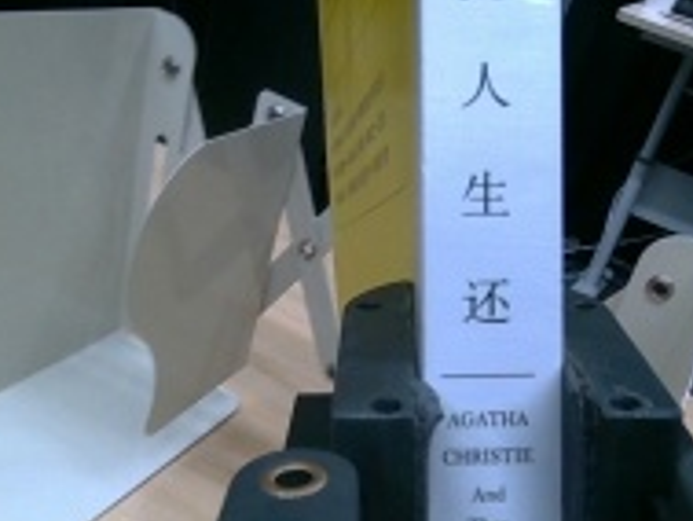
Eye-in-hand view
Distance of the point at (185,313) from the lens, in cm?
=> 35 centimeters.
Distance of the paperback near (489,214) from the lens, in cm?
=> 8 centimeters.
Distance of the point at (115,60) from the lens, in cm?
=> 35 centimeters.
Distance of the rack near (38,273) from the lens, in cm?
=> 36 centimeters.
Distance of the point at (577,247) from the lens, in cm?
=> 211 centimeters.
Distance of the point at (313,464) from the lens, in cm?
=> 7 centimeters.
